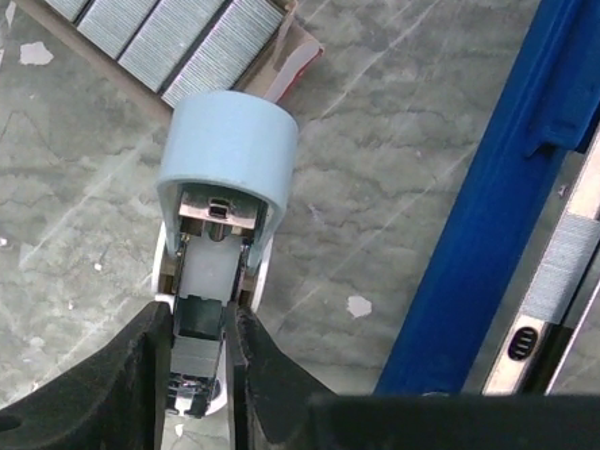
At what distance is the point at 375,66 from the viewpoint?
155mm

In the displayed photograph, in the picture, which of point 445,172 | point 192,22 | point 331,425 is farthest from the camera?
point 445,172

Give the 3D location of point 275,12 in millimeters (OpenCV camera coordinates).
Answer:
(-6, -51, 144)

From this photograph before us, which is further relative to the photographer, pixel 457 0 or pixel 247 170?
pixel 457 0

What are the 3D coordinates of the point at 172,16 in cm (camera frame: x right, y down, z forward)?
(-3.1, -5.1, 14.2)

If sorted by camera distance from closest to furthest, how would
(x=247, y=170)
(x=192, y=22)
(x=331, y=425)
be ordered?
(x=331, y=425), (x=247, y=170), (x=192, y=22)

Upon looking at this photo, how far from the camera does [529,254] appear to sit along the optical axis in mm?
147

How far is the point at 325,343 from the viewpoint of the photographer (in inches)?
6.90

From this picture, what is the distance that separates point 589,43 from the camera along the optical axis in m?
0.140

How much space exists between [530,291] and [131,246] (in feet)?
0.340

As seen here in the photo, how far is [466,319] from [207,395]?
0.238 ft

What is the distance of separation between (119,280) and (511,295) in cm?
10.5

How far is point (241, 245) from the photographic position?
5.58 inches

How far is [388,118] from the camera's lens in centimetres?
15.9

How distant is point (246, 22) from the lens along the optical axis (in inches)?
5.66

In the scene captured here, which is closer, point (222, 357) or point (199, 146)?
point (199, 146)

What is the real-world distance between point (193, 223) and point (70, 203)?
0.162 feet

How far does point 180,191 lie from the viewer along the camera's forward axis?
3.93 inches

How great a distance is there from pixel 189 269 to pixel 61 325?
5.4 cm

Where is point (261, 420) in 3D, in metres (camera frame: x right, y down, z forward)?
(-0.005, 0.025, 0.074)

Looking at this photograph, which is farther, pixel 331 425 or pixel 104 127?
pixel 104 127

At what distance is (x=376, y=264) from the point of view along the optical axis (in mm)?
170
